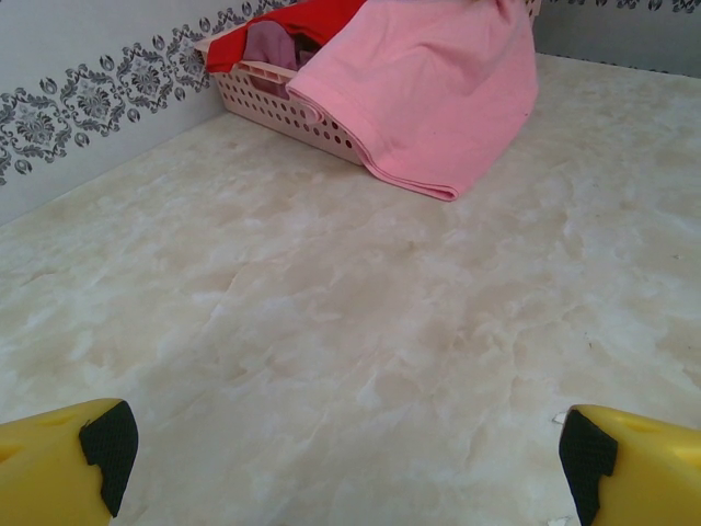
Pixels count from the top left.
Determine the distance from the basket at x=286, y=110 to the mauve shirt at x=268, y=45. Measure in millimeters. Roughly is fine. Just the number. 60
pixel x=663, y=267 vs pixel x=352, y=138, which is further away pixel x=352, y=138
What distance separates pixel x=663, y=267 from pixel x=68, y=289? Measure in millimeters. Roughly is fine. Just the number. 435
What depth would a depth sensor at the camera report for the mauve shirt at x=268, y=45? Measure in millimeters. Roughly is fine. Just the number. 395
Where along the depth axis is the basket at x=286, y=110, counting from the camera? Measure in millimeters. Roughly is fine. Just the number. 431
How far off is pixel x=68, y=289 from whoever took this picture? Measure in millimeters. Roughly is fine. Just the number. 342
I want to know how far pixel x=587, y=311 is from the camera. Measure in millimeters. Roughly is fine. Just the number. 263
